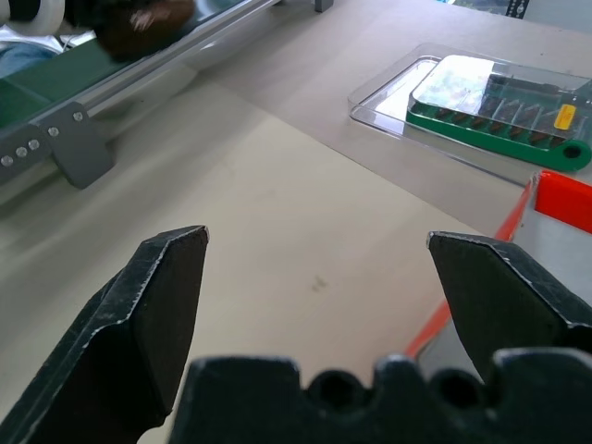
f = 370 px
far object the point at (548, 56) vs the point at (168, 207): the point at (548, 56)
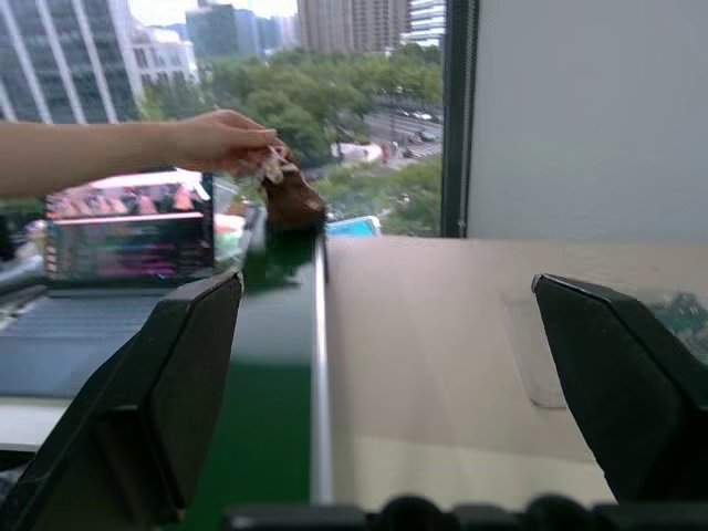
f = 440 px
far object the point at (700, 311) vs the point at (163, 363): the point at (700, 311)
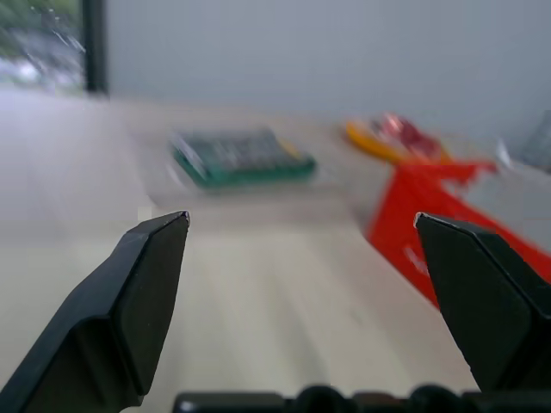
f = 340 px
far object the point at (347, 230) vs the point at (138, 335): the point at (347, 230)
